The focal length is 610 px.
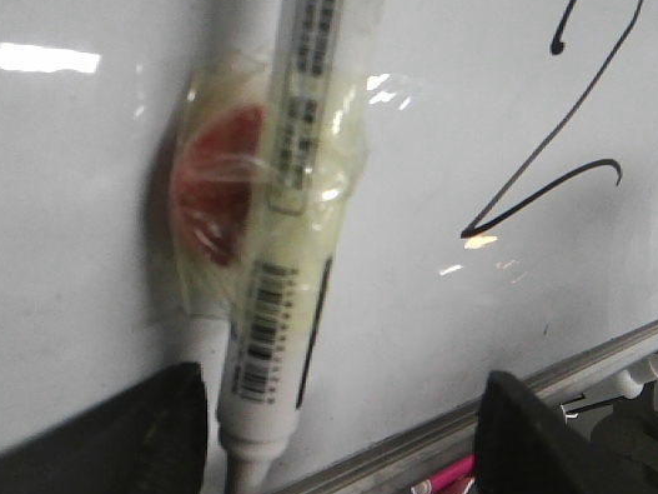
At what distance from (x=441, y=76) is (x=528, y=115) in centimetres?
4.6

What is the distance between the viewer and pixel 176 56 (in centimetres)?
10.0

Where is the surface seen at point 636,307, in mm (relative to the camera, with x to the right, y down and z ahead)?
(158, 31, 316)

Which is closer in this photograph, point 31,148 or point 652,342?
point 31,148

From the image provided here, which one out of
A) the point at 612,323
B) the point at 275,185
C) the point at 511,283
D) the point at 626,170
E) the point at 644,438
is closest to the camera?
the point at 275,185

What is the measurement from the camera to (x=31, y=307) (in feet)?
0.327

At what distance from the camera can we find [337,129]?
0.300ft

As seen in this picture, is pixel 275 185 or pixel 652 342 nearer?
pixel 275 185

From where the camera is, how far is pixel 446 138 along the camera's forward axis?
157 millimetres

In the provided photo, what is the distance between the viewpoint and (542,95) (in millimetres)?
181

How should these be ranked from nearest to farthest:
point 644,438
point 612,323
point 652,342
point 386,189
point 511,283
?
1. point 386,189
2. point 511,283
3. point 612,323
4. point 652,342
5. point 644,438

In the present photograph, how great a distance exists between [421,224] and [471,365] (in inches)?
2.79

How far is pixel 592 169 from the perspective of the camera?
0.730 ft

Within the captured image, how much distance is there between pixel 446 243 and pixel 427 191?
0.021 metres

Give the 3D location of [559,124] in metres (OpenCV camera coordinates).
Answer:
(0.074, -0.039, 0.195)

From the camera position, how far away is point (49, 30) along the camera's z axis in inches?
3.43

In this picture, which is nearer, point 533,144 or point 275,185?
point 275,185

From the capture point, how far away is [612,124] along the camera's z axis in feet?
0.725

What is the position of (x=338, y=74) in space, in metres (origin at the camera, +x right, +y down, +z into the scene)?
(0.001, -0.025, 0.089)

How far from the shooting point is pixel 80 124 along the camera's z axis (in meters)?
0.094

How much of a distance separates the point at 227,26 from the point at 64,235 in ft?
0.143

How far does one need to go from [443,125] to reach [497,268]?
6.4cm

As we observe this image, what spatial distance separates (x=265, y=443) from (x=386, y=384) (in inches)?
3.26
